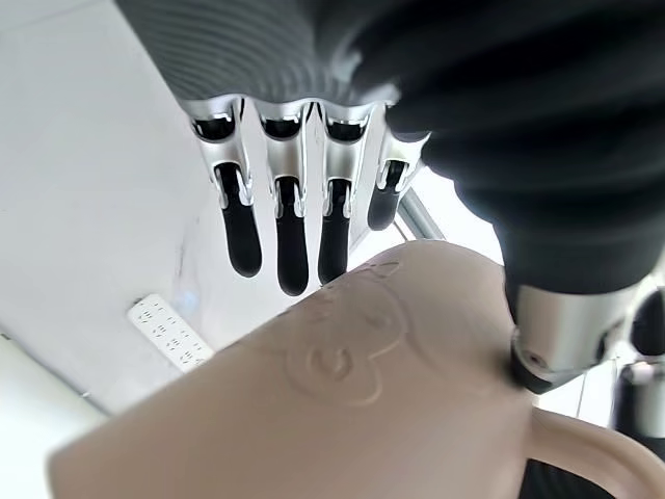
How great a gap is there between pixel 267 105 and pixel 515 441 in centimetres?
12.9

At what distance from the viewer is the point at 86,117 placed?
1.555ft

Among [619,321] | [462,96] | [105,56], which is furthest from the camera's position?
[105,56]

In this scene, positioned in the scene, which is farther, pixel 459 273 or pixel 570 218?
pixel 459 273

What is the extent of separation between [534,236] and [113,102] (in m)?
0.624

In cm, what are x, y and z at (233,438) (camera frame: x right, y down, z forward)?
(-2.6, 4.1, 7.8)

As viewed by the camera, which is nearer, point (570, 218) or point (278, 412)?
point (570, 218)

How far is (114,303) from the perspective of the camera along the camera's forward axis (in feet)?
1.727

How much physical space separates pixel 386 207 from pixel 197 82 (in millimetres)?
120

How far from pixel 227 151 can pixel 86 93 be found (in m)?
0.521

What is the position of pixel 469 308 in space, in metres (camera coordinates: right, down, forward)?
(0.045, 0.014, 0.112)

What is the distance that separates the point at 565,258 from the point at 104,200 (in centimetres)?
60.1

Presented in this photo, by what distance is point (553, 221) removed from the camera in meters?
0.065

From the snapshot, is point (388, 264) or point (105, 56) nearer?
point (388, 264)

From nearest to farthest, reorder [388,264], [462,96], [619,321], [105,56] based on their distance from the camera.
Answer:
[462,96]
[619,321]
[388,264]
[105,56]

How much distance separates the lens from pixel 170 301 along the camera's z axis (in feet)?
1.902

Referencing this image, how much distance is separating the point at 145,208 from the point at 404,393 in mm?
575

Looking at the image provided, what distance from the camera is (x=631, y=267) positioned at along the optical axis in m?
0.066

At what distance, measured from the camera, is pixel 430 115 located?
0.203 ft

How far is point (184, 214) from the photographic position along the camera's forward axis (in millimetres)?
582

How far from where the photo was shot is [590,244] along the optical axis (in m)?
0.065

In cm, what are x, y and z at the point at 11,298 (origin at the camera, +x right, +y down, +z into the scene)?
(-45.4, 4.3, 44.8)

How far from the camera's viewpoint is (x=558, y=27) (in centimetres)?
4.6
